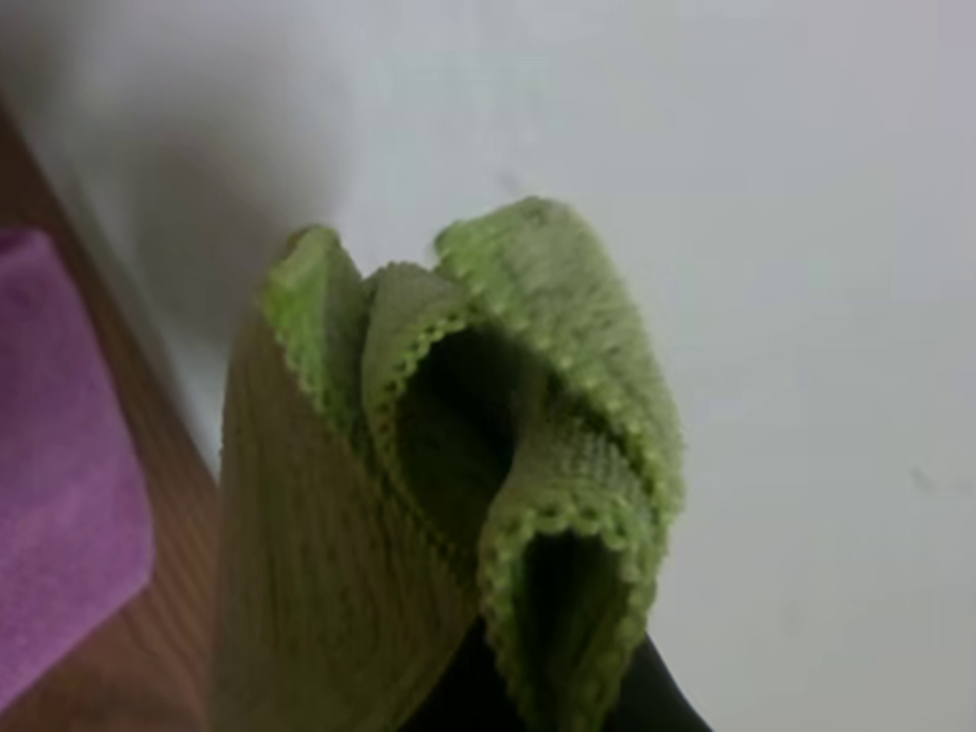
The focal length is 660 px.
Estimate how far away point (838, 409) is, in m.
0.25
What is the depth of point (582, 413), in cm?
7.9
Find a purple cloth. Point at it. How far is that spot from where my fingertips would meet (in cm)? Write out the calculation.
Where the fingertips would meet: at (546, 601), depth ≈ 9.5 cm
Purple cloth: at (25, 537), depth ≈ 18.1 cm
Forward = object depth - fingertip depth = 18.1 - 9.5 = 8.6 cm
Right of the fingertips ≈ -14.5 cm
Down from the fingertips ≈ 1.3 cm
Distance = sqrt(forward^2 + right^2 + down^2) = sqrt(8.6^2 + (-14.5)^2 + 1.3^2) = 16.9 cm
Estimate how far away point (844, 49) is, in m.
0.18
